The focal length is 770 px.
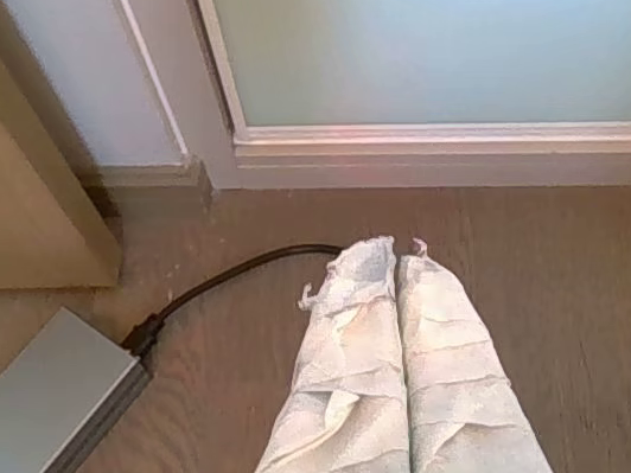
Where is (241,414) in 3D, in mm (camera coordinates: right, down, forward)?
(-74, 177, 753)

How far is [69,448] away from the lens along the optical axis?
703 mm

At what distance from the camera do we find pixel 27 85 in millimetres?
700

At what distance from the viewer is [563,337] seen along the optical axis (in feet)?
2.52

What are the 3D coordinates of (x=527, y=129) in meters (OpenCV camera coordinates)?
(0.219, -0.109, 0.808)

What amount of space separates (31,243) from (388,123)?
1.237 ft

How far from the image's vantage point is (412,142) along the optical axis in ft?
2.69

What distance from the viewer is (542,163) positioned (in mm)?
828

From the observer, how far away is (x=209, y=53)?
72.0 cm

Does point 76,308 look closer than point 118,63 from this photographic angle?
No

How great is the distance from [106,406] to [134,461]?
6.5 cm

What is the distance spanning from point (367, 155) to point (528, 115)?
169 mm

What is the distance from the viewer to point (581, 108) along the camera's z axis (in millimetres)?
771

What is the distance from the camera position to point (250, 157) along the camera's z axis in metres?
0.84

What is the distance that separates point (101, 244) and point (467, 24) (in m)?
0.40

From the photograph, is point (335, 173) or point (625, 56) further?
point (335, 173)

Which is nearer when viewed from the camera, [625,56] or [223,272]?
[625,56]

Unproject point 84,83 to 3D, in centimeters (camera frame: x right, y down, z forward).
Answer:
(-20.7, -13.6, 70.5)

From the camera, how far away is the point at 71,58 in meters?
0.67

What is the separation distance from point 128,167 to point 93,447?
0.29 metres

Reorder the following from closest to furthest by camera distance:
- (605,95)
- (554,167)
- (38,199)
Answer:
(38,199) < (605,95) < (554,167)

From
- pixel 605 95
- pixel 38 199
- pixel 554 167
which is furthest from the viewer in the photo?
pixel 554 167

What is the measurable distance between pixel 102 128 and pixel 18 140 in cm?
17.6
